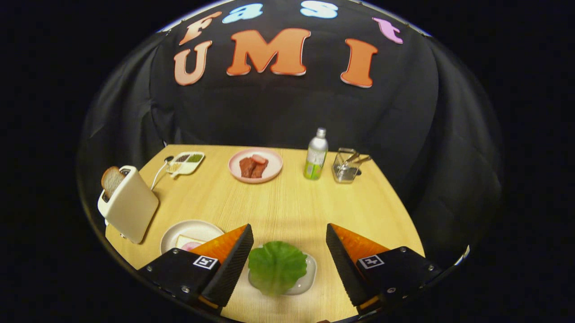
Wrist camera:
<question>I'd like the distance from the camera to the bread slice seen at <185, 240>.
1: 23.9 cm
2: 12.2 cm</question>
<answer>1</answer>
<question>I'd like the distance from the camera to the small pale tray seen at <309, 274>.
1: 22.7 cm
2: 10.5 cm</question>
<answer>1</answer>
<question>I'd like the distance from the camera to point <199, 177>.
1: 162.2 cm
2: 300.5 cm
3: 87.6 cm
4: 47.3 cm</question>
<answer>4</answer>
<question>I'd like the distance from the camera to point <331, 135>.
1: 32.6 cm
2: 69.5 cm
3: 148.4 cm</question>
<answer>2</answer>
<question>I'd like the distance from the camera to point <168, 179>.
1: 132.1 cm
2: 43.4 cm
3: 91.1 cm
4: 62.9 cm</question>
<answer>2</answer>
